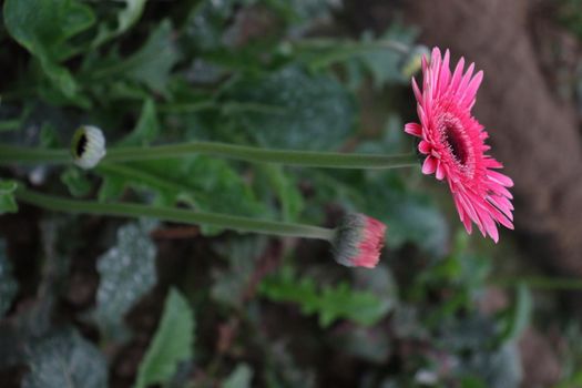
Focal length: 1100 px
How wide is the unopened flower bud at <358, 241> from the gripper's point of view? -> 0.9 in
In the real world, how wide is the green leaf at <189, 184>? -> 1.7 in
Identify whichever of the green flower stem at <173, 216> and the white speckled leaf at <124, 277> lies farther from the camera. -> The white speckled leaf
